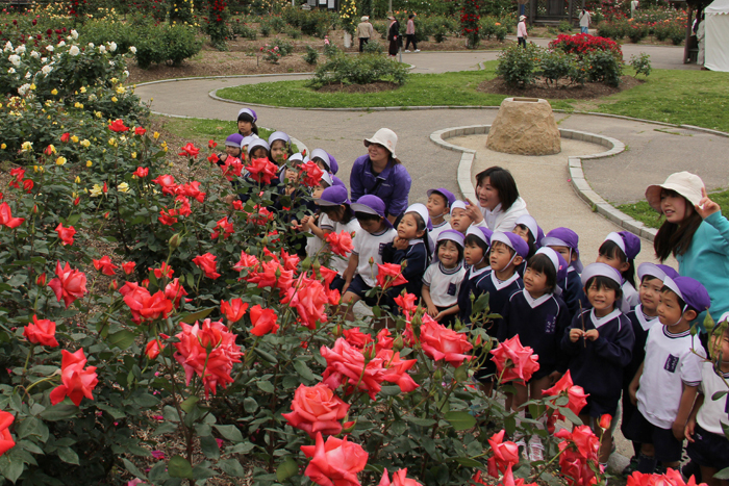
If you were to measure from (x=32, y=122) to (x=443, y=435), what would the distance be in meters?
6.11

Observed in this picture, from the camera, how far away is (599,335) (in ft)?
11.1

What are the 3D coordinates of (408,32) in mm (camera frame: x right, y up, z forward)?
(1996, 9489, 27484)

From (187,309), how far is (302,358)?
2.47 ft

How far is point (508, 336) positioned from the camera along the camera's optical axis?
12.1ft

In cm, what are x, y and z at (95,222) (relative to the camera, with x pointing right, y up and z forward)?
(-159, 12, 359)

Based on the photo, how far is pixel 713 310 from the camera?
3.65 meters

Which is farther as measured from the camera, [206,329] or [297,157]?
[297,157]

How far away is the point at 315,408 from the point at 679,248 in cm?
331

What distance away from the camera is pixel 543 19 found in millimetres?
39188

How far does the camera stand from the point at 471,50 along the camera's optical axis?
1129 inches

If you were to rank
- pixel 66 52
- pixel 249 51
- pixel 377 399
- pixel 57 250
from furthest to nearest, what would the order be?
pixel 249 51
pixel 66 52
pixel 57 250
pixel 377 399

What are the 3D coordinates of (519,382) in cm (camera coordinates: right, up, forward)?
(58, -53, 229)

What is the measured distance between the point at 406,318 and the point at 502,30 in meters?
30.9

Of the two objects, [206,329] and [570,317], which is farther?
[570,317]

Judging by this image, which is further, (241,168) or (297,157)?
(297,157)

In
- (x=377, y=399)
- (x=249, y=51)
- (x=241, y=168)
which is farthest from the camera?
(x=249, y=51)

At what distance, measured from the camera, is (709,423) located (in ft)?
10.1

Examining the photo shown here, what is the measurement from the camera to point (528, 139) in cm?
1063

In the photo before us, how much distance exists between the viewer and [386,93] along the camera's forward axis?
1628cm

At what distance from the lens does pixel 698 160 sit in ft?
33.5

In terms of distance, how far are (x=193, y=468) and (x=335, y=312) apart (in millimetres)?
996

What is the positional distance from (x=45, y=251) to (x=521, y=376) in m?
2.13
